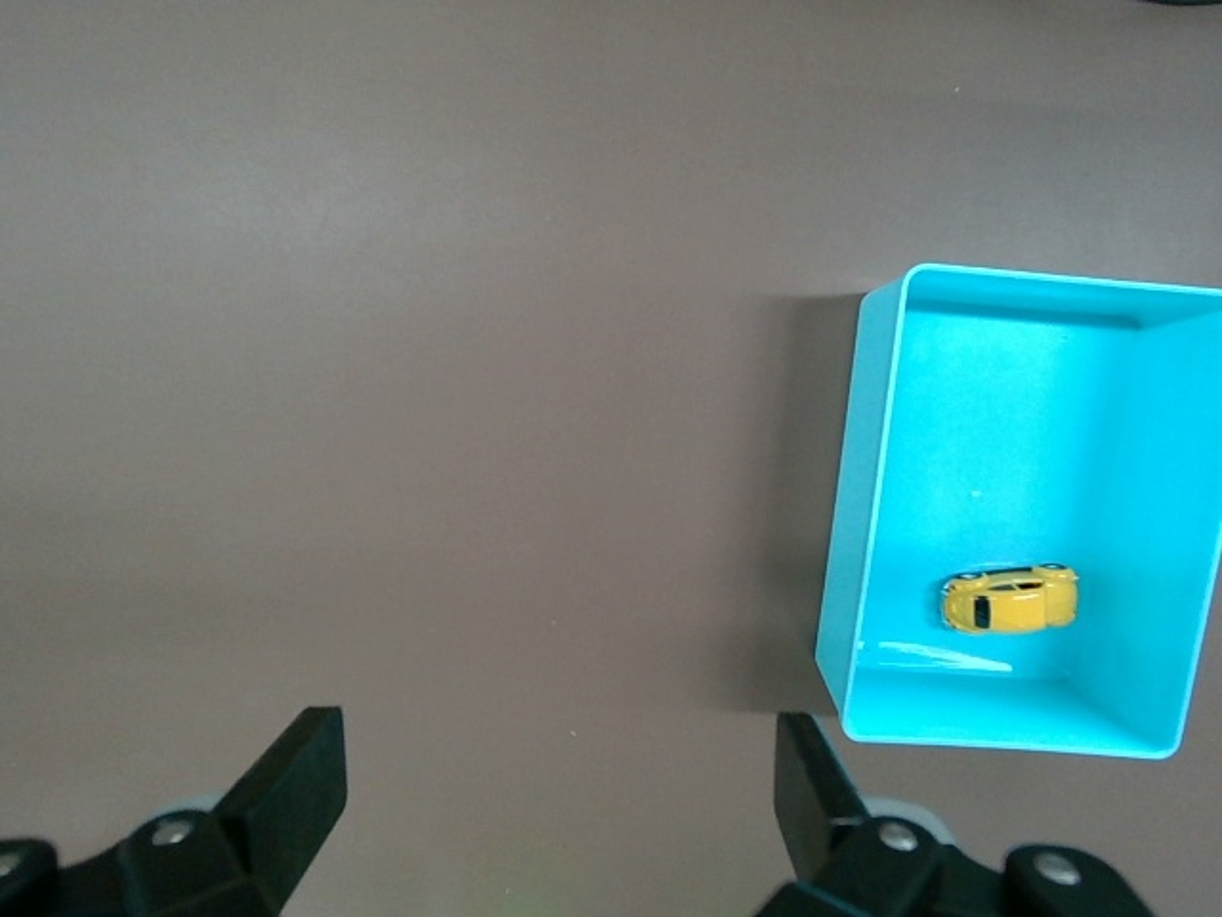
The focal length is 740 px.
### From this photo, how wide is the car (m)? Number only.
0.05

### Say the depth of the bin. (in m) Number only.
0.53

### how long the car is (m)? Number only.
0.10

